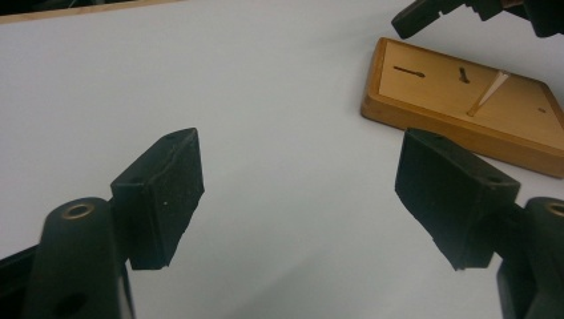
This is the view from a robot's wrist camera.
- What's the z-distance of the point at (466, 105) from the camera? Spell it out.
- ten inches
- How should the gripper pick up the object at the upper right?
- Grip it firmly by opposite edges.
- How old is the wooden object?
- I can't tell its age from the photo.
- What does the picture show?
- Two dark gripper fingers are over a white surface, with a wooden block with slots and a stick-like piece on it at the upper right, near another dark mechanical part.
